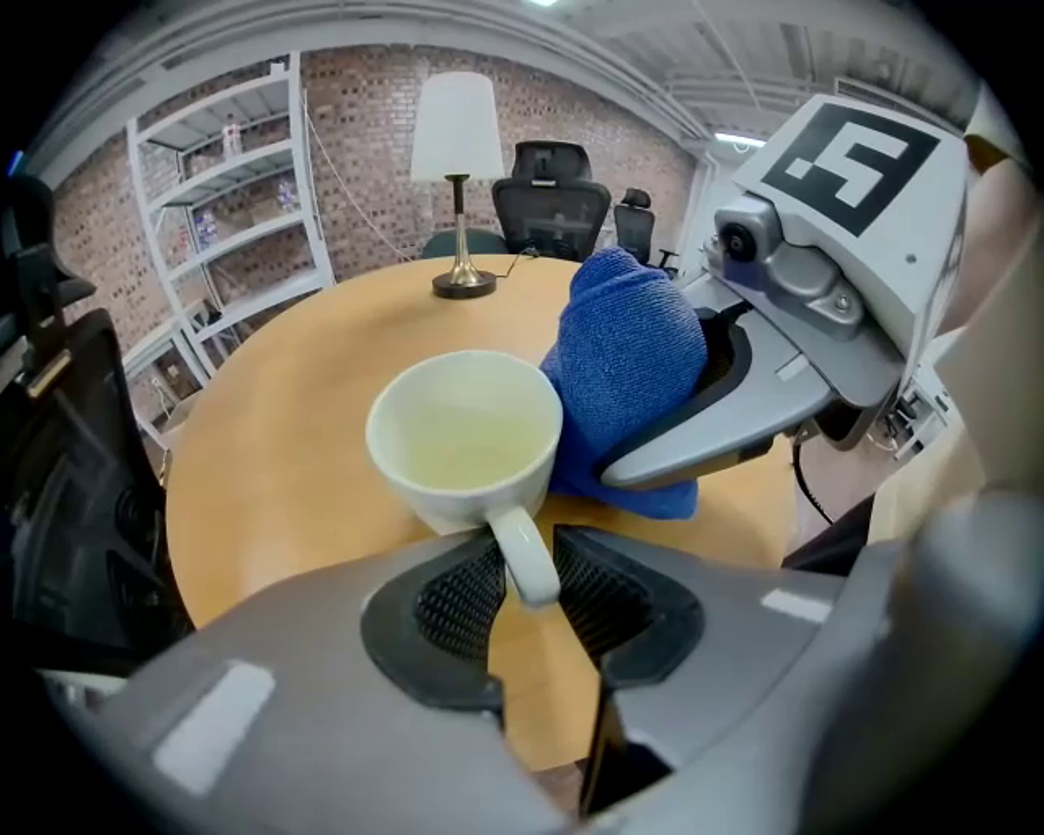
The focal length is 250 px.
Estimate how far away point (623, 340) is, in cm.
9.1
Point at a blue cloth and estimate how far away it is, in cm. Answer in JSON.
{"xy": [625, 361], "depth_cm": 9.3}
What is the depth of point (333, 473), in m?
0.170
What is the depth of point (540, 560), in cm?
8.1
